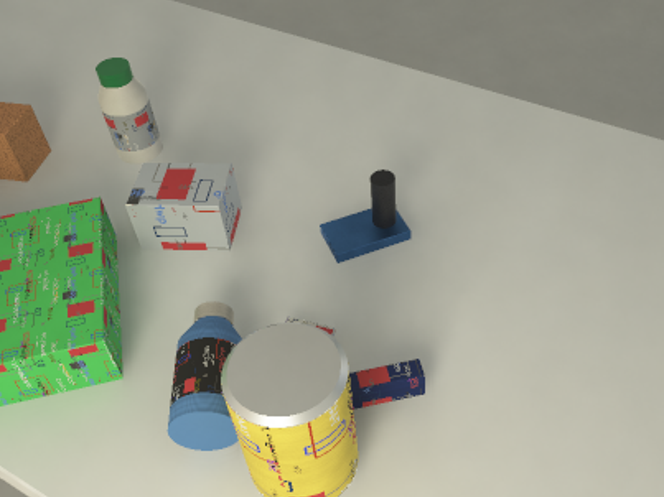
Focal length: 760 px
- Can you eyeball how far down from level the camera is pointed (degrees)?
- approx. 45°
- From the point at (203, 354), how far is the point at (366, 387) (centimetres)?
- approx. 11.5 cm
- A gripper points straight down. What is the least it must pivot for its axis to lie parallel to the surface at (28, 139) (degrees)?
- approx. 0°
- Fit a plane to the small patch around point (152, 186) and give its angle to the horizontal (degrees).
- approx. 0°
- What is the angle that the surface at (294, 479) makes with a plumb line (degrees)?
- approx. 0°
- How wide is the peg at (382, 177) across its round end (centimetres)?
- approx. 2.1 cm
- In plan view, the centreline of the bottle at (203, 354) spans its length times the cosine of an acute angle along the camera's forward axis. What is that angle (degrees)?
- approx. 2°
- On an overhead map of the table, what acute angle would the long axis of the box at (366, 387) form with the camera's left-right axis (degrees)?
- approx. 11°
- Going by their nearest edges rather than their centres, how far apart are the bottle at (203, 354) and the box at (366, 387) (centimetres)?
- approx. 6.4 cm
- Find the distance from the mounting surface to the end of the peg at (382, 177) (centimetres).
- approx. 4.7 cm
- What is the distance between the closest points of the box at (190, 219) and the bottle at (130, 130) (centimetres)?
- approx. 7.0 cm
